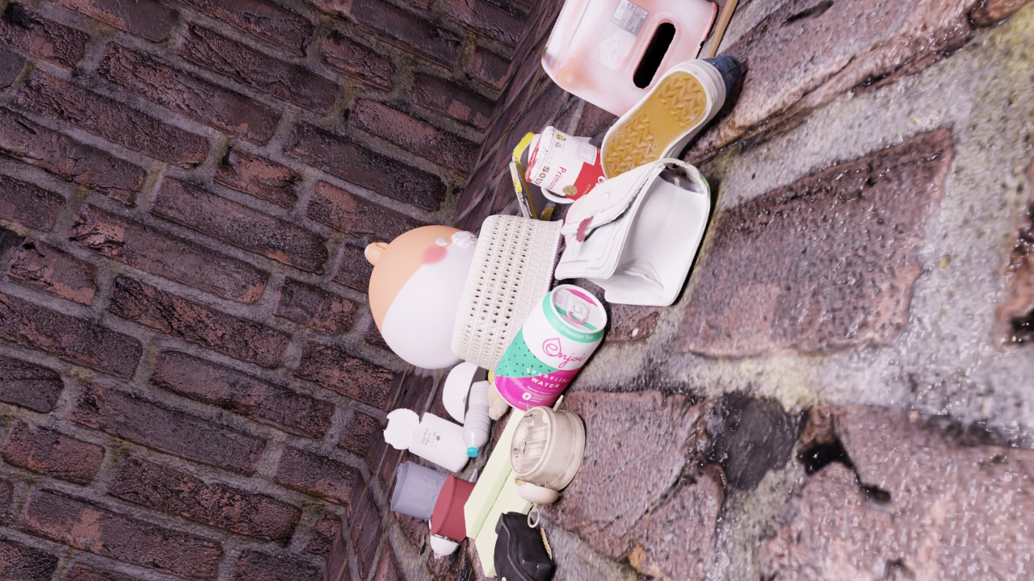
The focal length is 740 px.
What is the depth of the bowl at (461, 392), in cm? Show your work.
Edge pixels: (475, 364), (449, 415)
Physical size ≈ 10.0 cm
Size in the image = √((475 - 449)² + (415 - 364)²) = 57 px
Depth = focal length · physical size / size in the image = 740 · 10.0 / 57 = 129.8 cm
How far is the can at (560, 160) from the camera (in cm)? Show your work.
Edge pixels: (524, 176), (605, 176)
Physical size ≈ 11.8 cm
Size in the image = 605 - 524 = 81 px
Depth = focal length · physical size / size in the image = 740 · 11.8 / 81 = 107.8 cm
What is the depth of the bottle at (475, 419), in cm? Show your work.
Edge pixels: (483, 380), (472, 458)
Physical size ≈ 12.9 cm
Size in the image = √((483 - 472)² + (458 - 380)²) = 79 px
Depth = focal length · physical size / size in the image = 740 · 12.9 / 79 = 120.8 cm
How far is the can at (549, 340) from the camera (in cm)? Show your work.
Edge pixels: (592, 294), (508, 404)
Physical size ≈ 17.1 cm
Size in the image = √((592 - 508)² + (404 - 294)²) = 138 px
Depth = focal length · physical size / size in the image = 740 · 17.1 / 138 = 91.7 cm
